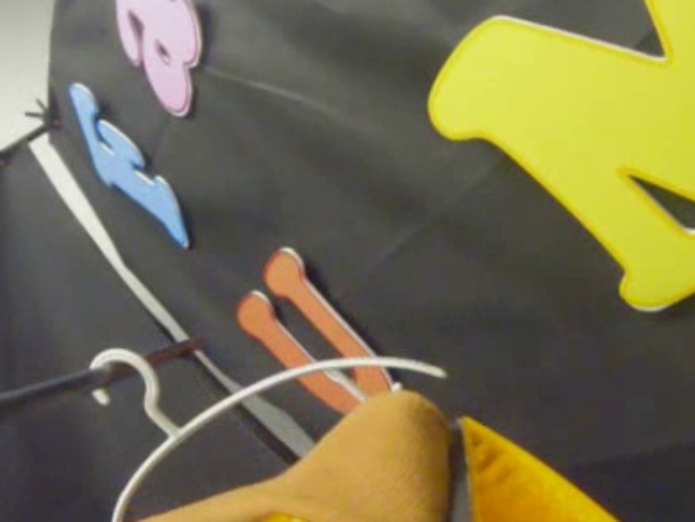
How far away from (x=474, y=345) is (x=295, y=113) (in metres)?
0.332

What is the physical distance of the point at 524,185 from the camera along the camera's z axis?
0.438 m

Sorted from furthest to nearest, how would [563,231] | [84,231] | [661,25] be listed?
[84,231] > [563,231] > [661,25]

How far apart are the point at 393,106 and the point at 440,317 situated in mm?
252

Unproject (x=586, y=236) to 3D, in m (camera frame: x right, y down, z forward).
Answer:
(0.188, -0.019, 0.424)

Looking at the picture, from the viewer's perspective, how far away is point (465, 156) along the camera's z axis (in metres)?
0.463

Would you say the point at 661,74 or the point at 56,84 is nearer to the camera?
the point at 661,74

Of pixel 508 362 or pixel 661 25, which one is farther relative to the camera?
pixel 508 362

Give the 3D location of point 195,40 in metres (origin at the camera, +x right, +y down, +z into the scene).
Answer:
(-0.195, -0.299, 0.642)

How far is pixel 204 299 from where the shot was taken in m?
1.000

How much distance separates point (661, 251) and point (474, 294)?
200 millimetres

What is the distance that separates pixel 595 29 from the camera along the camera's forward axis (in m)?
0.326

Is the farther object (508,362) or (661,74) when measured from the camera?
(508,362)

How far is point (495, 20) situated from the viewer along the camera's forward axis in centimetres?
37.3

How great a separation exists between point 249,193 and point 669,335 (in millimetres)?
521

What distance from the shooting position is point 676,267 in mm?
379

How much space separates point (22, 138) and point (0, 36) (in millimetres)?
1004

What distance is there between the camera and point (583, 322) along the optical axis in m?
0.474

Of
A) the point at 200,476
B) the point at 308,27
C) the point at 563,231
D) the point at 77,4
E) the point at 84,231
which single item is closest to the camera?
the point at 563,231

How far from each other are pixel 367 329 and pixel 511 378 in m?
0.198

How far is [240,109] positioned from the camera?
2.129ft

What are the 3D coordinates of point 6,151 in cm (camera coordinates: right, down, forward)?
(-79.7, -25.4, 113.7)

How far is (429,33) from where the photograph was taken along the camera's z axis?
16.62 inches
